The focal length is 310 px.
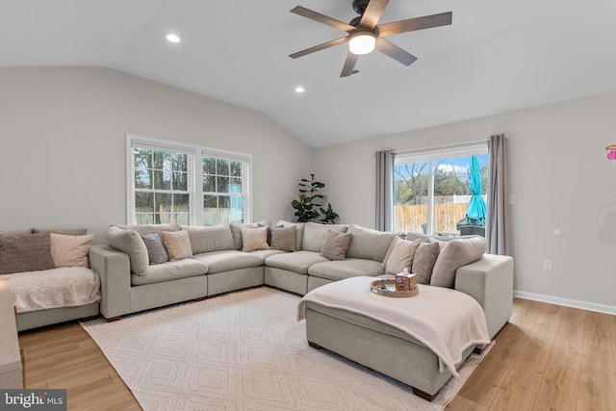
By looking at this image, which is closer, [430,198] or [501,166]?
[501,166]

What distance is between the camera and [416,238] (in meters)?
3.50

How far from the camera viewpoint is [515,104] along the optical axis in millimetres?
3957

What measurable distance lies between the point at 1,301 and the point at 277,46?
3.19m

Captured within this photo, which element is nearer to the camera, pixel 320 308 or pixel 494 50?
pixel 320 308

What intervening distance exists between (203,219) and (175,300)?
169cm

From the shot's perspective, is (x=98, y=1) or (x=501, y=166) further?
(x=501, y=166)

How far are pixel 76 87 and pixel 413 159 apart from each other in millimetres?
4897

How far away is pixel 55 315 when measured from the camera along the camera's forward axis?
288 cm

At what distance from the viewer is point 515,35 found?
306 cm

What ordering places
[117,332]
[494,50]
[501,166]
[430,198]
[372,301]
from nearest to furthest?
[372,301] → [117,332] → [494,50] → [501,166] → [430,198]

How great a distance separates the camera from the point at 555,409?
179cm

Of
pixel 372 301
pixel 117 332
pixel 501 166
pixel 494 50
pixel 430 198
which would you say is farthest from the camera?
pixel 430 198

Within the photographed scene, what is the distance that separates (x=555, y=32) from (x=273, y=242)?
4.10m

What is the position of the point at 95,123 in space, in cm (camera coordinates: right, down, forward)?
(-270, -104, 388)

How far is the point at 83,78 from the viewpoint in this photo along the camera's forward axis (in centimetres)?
378

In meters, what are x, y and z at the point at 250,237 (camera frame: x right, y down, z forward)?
(-0.87, 0.48, 4.66)

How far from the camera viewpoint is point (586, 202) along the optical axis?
11.7 ft

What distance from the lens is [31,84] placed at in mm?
3428

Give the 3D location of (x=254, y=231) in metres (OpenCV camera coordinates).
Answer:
(-0.83, 0.40, 4.73)

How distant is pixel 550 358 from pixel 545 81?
298cm

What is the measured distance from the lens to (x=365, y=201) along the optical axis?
5715mm

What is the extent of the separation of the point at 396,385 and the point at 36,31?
4121mm
